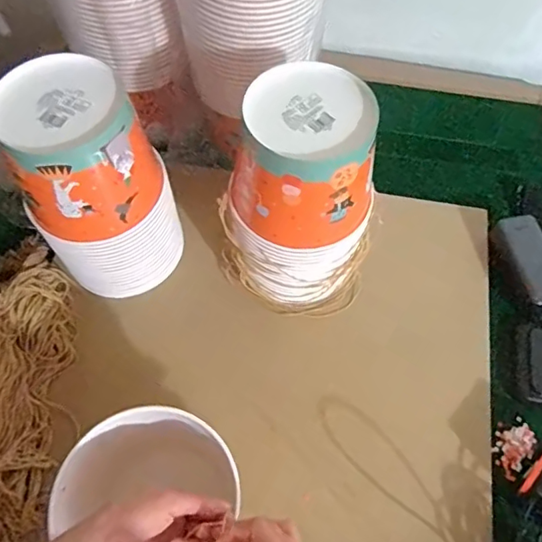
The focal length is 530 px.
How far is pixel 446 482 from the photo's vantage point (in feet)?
2.006

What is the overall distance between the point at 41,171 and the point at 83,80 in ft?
0.349

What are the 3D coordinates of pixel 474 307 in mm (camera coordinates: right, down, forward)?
(270, 47, 706)

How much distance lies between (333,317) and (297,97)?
0.973 feet

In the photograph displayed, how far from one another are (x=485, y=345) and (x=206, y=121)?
488 millimetres

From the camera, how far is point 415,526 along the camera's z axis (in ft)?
1.943

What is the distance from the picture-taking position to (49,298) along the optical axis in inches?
26.76

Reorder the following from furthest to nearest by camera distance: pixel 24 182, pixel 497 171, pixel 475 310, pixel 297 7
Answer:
pixel 497 171 > pixel 475 310 > pixel 297 7 > pixel 24 182

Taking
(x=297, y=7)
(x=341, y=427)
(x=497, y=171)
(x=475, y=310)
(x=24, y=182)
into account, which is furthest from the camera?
(x=497, y=171)

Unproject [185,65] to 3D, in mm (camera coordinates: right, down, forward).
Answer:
(-112, -272, 692)

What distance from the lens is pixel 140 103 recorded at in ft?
2.431

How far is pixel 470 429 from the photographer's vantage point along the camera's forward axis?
2.102 ft

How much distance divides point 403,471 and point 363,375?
11.7cm

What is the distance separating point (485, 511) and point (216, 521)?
31.9 centimetres

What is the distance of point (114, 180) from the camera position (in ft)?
1.741

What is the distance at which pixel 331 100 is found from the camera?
518 millimetres

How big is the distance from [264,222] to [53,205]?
217mm

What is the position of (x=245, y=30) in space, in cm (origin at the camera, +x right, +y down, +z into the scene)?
(-2.9, -26.7, 58.0)

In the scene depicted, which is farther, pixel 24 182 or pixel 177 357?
pixel 177 357

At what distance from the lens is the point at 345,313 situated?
698 millimetres

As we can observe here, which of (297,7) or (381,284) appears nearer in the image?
(297,7)

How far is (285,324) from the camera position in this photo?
0.685 meters

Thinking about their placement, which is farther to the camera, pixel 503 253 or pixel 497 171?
pixel 497 171
